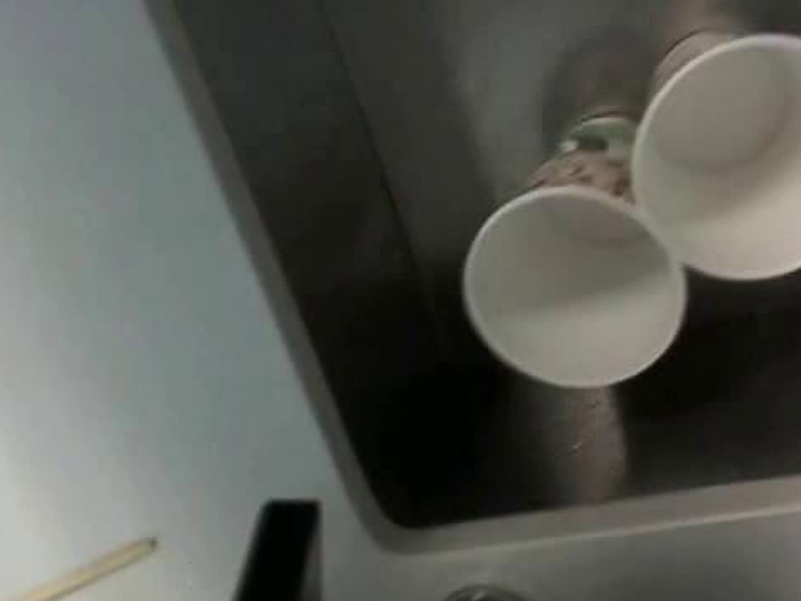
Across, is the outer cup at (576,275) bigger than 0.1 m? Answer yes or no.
no
